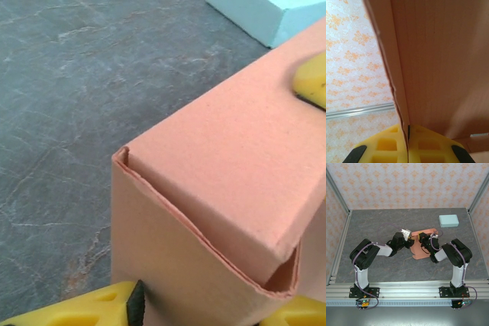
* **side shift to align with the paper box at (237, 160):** Right: 1 centimeter
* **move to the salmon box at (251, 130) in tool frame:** Right: 1 centimeter, up: 5 centimeters, forward: 0 centimeters
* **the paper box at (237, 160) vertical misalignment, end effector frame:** Up: 5 centimeters
